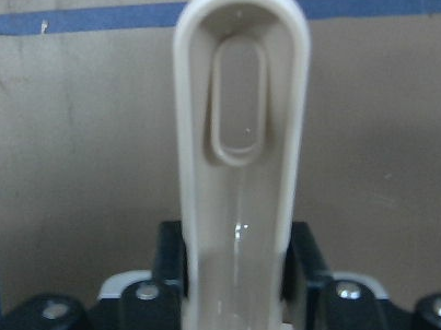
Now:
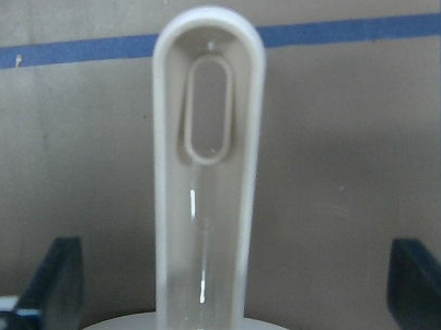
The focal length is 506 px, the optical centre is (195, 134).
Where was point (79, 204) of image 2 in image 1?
[103, 182]
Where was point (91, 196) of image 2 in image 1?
[116, 173]
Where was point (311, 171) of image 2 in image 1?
[354, 155]
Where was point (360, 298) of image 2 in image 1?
[401, 295]
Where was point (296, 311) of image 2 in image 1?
hidden
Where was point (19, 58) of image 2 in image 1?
[44, 24]
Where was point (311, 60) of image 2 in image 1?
[360, 34]
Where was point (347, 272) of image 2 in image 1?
[388, 267]
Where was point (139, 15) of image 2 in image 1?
out of view
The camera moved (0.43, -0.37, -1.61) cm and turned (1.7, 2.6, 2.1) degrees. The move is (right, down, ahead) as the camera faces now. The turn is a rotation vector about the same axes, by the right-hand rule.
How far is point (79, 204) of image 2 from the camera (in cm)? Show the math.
Match in image 1: (103, 182)
Lens distortion: small
With the camera's turn undone = (103, 182) rotated by (-1.7, -2.6, -2.1) degrees = (81, 202)
Shift in x = 81 − 79 = 2 px, too small to triangulate
Depth by eye ≈ 24.4 cm
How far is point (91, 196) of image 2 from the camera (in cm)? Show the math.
Match in image 1: (116, 173)
Lens distortion: small
With the camera's turn undone = (116, 173) rotated by (-1.7, -2.6, -2.1) degrees = (94, 192)
Shift in y = 192 − 196 = -4 px, too small to triangulate
Depth by eye ≈ 24.3 cm
